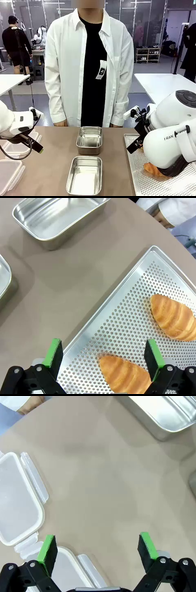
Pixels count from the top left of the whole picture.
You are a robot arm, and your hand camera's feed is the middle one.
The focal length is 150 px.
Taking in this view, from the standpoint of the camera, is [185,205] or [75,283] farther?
[185,205]

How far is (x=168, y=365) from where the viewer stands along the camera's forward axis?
0.286 feet

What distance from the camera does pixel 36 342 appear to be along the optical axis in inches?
9.44

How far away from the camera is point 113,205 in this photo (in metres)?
0.315

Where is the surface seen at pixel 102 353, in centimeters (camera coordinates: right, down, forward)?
(0.7, 10.3, 25.4)

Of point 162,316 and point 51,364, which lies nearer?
point 51,364

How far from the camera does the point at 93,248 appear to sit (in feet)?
0.938

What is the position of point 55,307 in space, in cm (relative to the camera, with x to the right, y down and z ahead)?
(-7.5, 2.0, 25.6)

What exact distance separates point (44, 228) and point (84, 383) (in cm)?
31.7

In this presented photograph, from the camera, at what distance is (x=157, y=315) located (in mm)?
261

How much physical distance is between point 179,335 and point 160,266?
153 mm

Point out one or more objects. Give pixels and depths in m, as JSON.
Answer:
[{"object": "tray", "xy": [108, 321], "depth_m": 0.265}]

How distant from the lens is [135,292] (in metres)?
0.282

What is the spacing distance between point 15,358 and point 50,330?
90 mm

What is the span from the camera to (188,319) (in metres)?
0.239

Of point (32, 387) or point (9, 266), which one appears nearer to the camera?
point (32, 387)

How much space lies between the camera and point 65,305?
0.851 ft

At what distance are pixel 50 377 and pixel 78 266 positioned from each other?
22.2 centimetres
